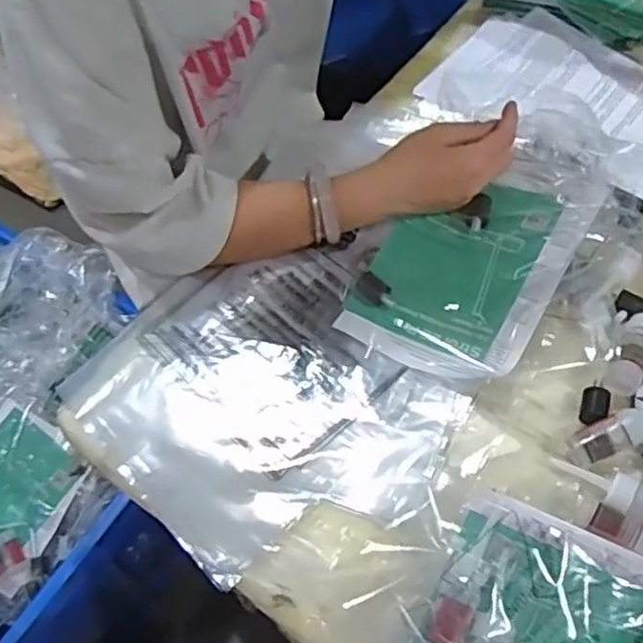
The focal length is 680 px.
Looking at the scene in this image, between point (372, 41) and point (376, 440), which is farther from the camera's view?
point (372, 41)

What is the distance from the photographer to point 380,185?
1.824ft

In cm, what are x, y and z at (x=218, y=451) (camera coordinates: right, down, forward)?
(-7.7, 9.8, 50.2)

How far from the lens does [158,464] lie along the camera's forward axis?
51.3cm

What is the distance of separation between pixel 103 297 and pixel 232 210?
46.4 centimetres

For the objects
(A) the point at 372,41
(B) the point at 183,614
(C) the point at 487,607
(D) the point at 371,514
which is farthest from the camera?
(A) the point at 372,41

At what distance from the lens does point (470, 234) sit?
1.901 ft

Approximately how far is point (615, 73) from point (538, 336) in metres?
0.320

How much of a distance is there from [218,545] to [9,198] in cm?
153.5

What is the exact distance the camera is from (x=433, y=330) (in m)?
0.538

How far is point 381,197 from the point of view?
1.829ft

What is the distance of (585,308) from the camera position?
1.714ft

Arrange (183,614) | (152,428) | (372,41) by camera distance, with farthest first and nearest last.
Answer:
(372,41), (183,614), (152,428)

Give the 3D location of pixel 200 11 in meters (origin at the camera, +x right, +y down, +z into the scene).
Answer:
(-0.092, -0.234, 0.538)

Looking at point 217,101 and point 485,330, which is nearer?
point 485,330

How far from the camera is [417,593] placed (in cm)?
43.0

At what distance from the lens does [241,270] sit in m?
0.593

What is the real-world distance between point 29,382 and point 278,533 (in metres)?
0.525

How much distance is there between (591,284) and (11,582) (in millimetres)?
754

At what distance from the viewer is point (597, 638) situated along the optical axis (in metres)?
0.407

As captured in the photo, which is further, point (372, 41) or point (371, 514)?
point (372, 41)

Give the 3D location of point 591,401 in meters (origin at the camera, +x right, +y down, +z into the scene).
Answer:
(0.197, 0.059, 0.495)

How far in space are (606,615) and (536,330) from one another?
208 mm
